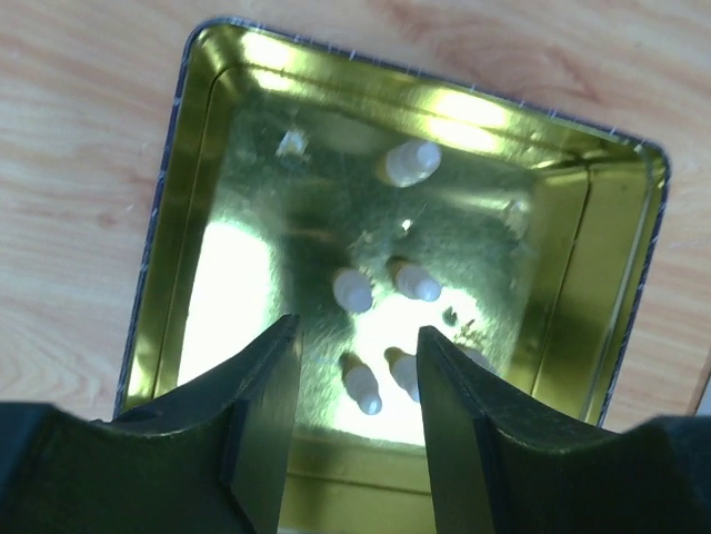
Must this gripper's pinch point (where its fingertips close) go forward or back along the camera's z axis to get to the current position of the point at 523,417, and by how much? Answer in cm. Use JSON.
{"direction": "back", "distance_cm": 7.4}

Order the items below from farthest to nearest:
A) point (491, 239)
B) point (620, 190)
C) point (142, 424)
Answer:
point (491, 239), point (620, 190), point (142, 424)

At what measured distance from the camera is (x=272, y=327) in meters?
0.132

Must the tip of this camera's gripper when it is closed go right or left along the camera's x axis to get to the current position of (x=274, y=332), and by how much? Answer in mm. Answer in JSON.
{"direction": "left", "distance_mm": 22}

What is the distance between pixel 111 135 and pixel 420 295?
0.140m

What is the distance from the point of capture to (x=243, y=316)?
8.15 inches

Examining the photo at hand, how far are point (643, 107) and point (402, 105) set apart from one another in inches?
4.59

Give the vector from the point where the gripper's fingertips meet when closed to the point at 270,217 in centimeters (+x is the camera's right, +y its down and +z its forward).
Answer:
(-3.6, -4.1, 5.3)

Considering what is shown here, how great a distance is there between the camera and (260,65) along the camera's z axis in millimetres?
186

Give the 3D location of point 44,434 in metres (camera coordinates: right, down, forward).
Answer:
(-0.022, 0.012, 0.034)

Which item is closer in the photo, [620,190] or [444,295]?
[620,190]

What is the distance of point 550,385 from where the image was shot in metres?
0.208

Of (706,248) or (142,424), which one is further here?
(706,248)

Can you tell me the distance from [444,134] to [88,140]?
5.76 inches

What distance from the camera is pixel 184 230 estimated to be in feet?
0.640

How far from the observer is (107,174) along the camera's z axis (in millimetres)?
195

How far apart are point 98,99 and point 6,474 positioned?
196 mm

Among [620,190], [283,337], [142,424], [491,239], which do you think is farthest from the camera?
[491,239]

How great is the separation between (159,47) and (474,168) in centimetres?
13.9

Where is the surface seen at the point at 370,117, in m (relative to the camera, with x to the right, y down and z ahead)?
(0.006, -0.062, 0.201)

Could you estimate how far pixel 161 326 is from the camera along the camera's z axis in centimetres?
19.1

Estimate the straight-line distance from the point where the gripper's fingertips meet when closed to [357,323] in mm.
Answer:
65

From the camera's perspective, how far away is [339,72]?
0.169 meters

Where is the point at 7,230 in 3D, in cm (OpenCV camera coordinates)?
(-14.1, -1.5, 19.3)

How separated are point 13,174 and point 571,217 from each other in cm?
23.5

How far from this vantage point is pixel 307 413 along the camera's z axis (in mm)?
217

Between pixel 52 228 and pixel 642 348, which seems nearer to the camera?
pixel 52 228
